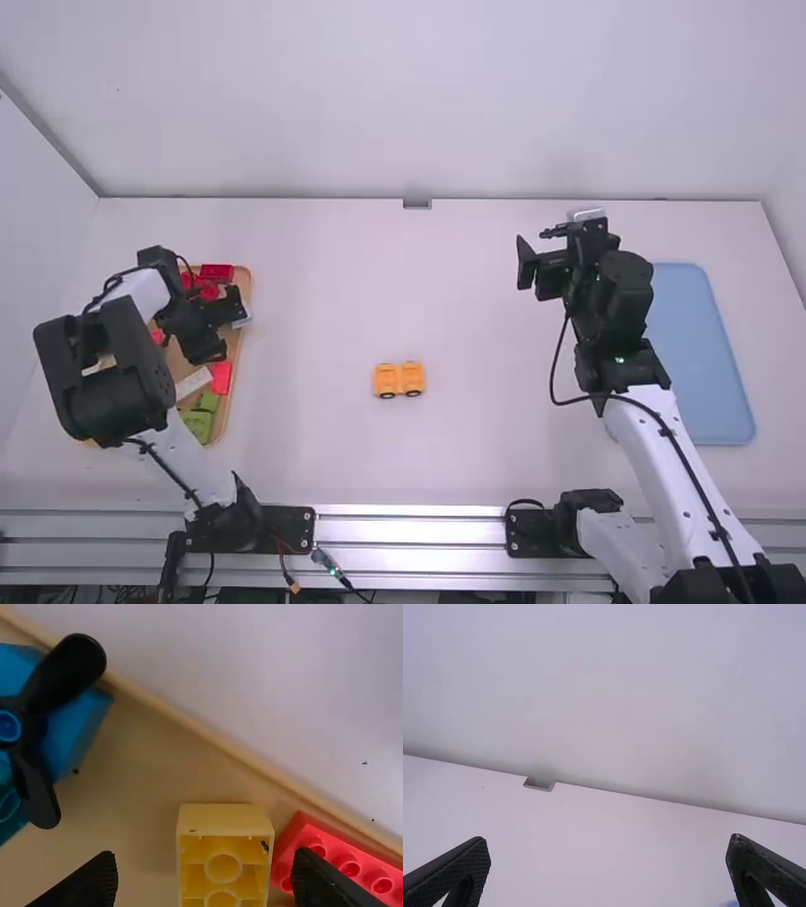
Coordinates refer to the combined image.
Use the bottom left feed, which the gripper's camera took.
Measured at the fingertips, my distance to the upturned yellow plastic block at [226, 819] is 0.017 metres.
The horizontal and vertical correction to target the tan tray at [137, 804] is 0.028 metres to the left and 0.007 metres up.
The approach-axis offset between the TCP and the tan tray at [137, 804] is 0.026 metres.
